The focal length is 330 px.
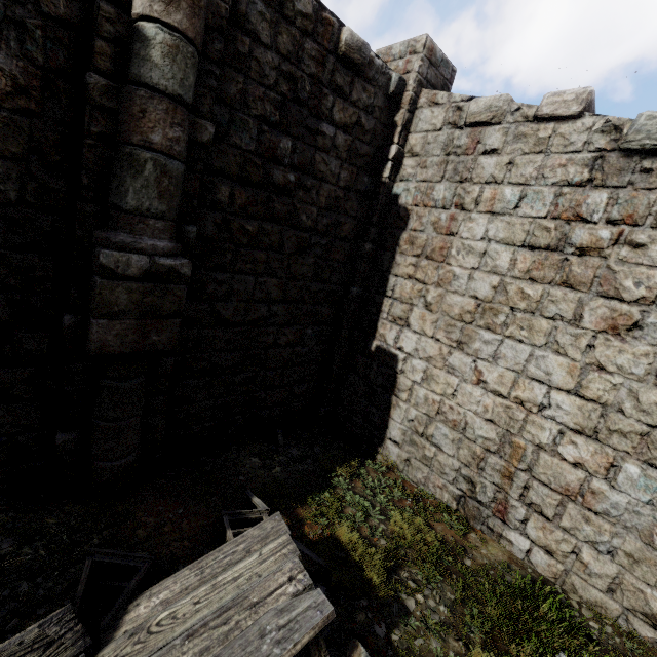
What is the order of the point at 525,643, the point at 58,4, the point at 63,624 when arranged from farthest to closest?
the point at 525,643 → the point at 58,4 → the point at 63,624

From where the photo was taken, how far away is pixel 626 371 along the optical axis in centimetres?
433

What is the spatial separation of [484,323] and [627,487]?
2819 mm

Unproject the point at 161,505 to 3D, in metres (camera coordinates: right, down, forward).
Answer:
(-2.43, 2.58, 4.79)

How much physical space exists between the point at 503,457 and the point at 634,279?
3.16 meters

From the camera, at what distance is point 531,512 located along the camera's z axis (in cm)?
507

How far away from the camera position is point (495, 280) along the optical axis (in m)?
5.50

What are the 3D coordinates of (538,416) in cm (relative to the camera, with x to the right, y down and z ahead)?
(320, 134, 500)

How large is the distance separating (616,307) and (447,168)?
3.63 metres

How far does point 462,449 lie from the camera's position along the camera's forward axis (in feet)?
19.2

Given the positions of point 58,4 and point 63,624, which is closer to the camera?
point 63,624

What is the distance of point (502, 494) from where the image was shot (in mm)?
5367

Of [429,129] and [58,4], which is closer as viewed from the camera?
[58,4]

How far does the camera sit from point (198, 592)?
309 cm

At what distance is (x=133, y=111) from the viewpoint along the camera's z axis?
3607mm

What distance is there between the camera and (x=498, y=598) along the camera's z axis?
434 cm

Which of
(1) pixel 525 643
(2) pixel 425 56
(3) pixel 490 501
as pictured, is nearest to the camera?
(1) pixel 525 643

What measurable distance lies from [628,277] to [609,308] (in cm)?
44

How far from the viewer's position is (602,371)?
450 cm

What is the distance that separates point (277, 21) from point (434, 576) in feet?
26.7

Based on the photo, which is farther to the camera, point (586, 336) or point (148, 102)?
point (586, 336)

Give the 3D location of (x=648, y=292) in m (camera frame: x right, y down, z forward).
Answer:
(4.09, -0.47, 4.20)

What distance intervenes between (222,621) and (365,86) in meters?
7.86
